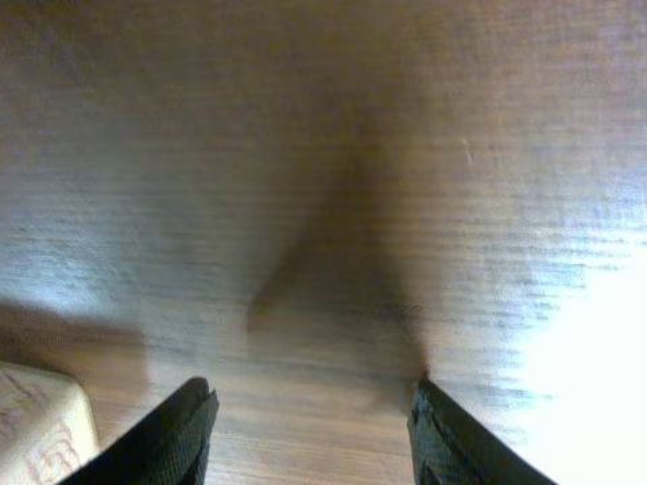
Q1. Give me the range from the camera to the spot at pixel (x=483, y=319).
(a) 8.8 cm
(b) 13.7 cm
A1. a

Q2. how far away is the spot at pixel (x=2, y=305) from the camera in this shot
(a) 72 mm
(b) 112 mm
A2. b

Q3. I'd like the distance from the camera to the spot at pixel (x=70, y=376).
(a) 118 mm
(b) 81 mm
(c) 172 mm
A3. a

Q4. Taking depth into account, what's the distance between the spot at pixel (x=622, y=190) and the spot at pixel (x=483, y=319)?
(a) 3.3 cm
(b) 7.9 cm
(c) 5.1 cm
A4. a

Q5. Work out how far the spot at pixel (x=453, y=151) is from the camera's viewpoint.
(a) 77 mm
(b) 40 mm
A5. a

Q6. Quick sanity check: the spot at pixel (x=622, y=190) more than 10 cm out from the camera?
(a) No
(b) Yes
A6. a

